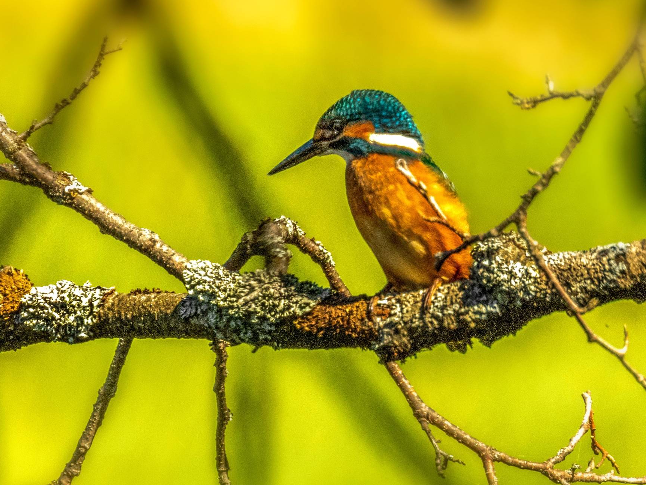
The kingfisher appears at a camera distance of 40.3 centimetres.
